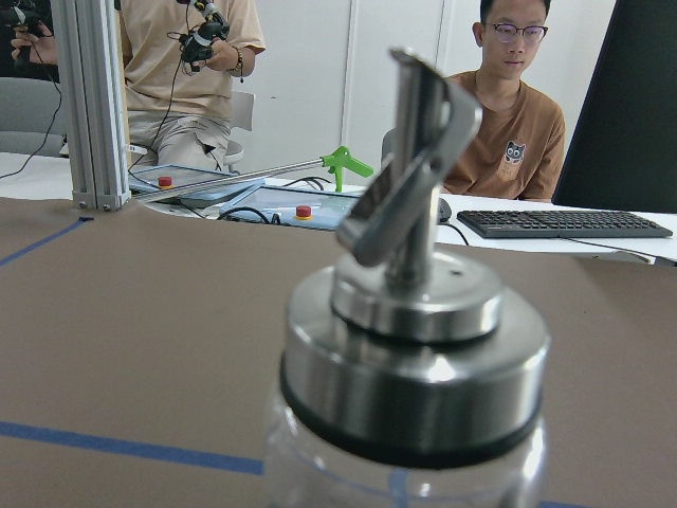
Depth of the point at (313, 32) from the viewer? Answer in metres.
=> 2.318 m
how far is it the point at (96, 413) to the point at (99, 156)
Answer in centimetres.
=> 40.9 cm
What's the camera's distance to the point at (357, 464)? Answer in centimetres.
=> 8.2 cm
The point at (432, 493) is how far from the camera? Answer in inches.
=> 3.2 in
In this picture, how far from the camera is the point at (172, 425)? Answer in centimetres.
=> 29.3 cm
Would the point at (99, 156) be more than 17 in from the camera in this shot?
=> yes
